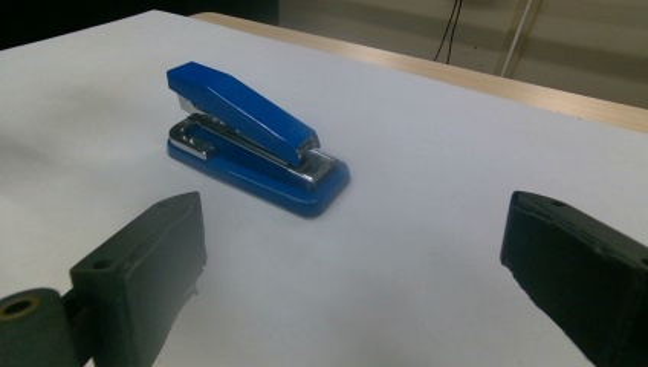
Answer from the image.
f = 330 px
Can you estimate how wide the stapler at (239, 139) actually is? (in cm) 5.8 centimeters
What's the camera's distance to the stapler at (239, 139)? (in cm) 21.8 centimeters
